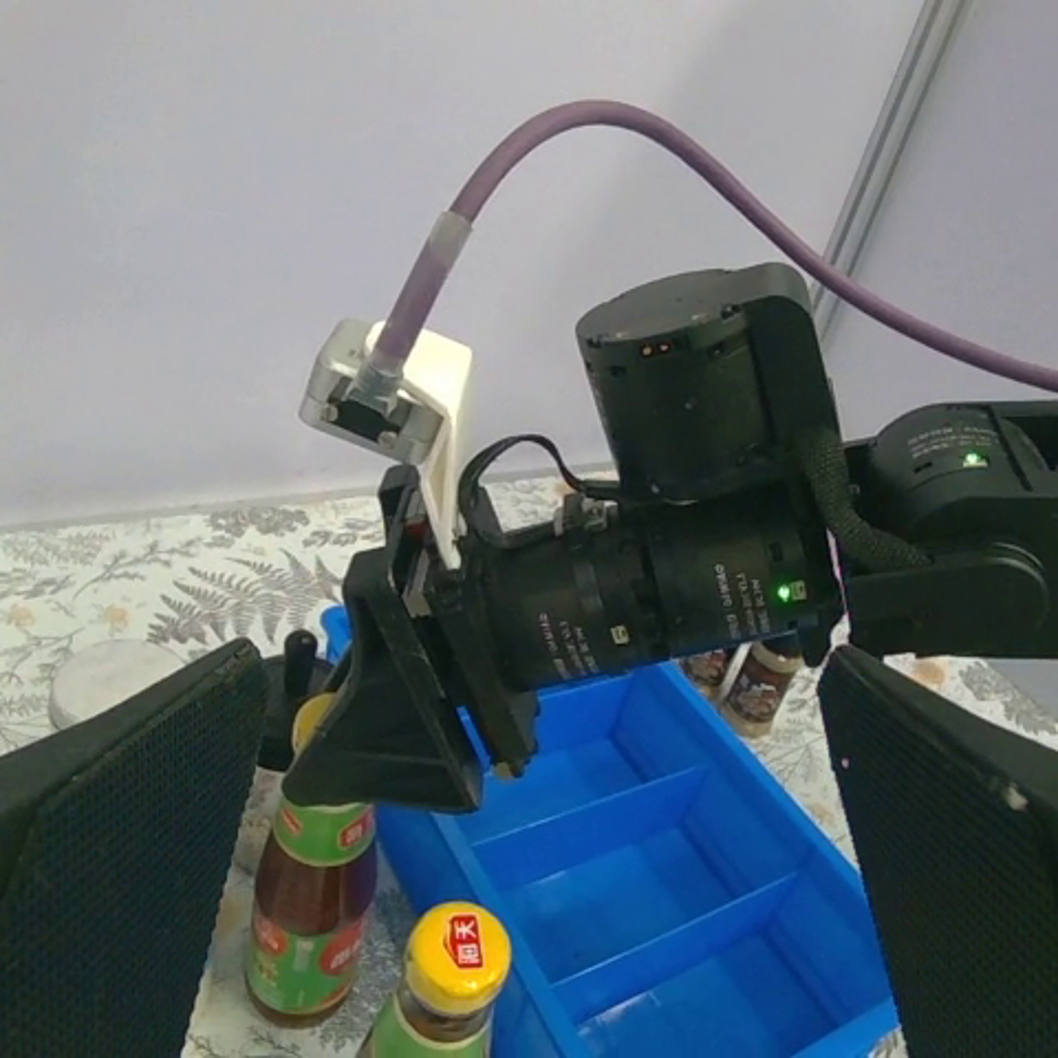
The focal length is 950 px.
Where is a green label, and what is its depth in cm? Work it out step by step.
Position in the image: (305, 968)
Edge pixels: (250, 962), (356, 969)
Size in pixels = √((356 − 250)² + (969 − 962)²) = 106 px
Physical size ≈ 4.7 cm
Distance = focal length × physical size / size in pixels = 950 × 4.7 / 106 = 42.1 cm
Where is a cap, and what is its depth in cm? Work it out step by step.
Position in the image: (461, 942)
Edge pixels: (408, 958), (510, 958)
Size in pixels = 510 − 408 = 102 px
Physical size ≈ 3.2 cm
Distance = focal length × physical size / size in pixels = 950 × 3.2 / 102 = 29.8 cm
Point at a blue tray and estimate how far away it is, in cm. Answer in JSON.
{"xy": [662, 880], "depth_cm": 56.8}
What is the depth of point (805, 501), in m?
0.291
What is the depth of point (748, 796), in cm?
55.1
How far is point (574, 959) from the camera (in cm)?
51.2
